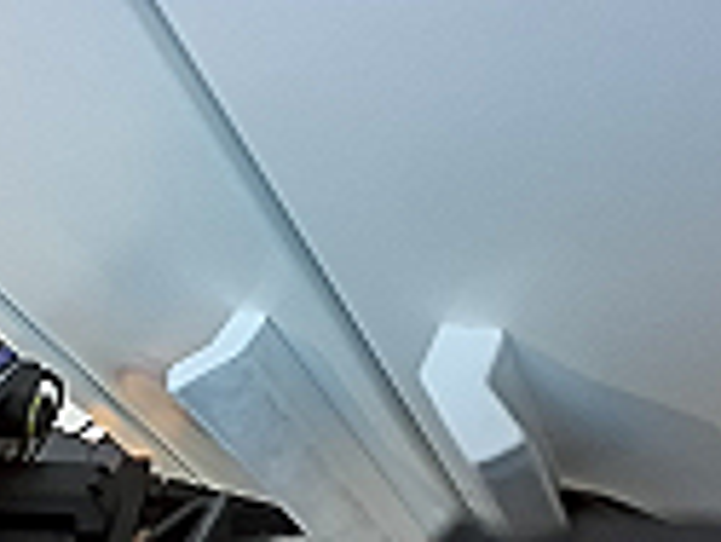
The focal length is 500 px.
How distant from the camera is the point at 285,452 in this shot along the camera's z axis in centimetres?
15.3

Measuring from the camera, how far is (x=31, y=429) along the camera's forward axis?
0.670ft

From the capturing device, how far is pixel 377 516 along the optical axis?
17.7cm

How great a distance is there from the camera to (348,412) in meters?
0.15

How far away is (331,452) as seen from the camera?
160 millimetres

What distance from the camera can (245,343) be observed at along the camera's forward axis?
0.466 feet

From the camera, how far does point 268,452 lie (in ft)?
0.49

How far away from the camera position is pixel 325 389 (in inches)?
6.07
